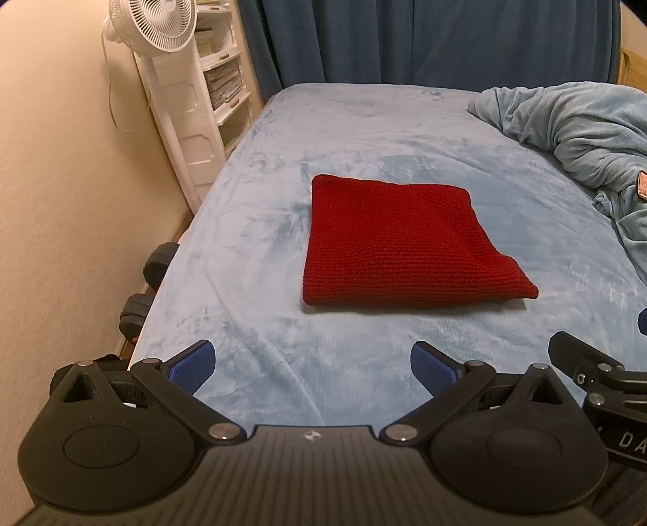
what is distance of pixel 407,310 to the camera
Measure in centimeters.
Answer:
The depth of pixel 407,310 is 39.6 centimeters.
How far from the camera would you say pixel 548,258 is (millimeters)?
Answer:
Pixel 548,258 has a depth from the camera of 433 millimeters.
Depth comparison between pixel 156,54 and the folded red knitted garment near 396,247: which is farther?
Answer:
Checking pixel 156,54 against the folded red knitted garment near 396,247, the farther from the camera turns out to be pixel 156,54.
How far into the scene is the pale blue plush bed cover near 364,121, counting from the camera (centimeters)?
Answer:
The depth of the pale blue plush bed cover near 364,121 is 89.2 centimeters.
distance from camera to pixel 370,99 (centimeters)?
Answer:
Pixel 370,99 sits 104.8 centimeters from the camera.
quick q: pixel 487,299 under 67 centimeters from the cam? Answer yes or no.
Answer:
Yes
